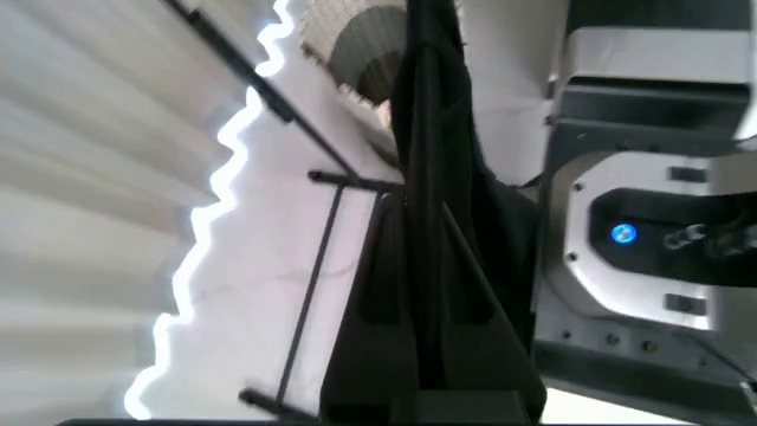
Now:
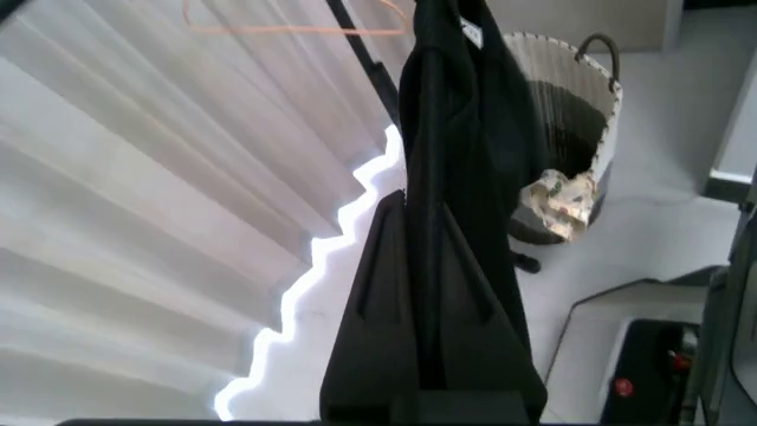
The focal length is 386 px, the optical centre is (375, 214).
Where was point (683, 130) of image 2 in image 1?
[520, 42]
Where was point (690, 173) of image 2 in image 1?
[529, 82]
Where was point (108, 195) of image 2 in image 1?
out of view
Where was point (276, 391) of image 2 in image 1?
[189, 373]
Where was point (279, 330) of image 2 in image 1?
[177, 313]
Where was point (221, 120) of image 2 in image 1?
[23, 99]
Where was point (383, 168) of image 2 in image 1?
[249, 121]
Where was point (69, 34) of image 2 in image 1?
out of view
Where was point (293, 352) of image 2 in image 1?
[199, 330]
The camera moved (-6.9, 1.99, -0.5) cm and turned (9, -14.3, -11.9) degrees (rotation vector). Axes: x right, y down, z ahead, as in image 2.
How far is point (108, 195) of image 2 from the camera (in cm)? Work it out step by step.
In image 1: out of view, so can't triangulate
Depth ≈ 87.9 cm
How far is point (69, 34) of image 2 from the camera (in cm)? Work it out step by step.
In image 1: out of view, so can't triangulate
Depth ≈ 73.2 cm
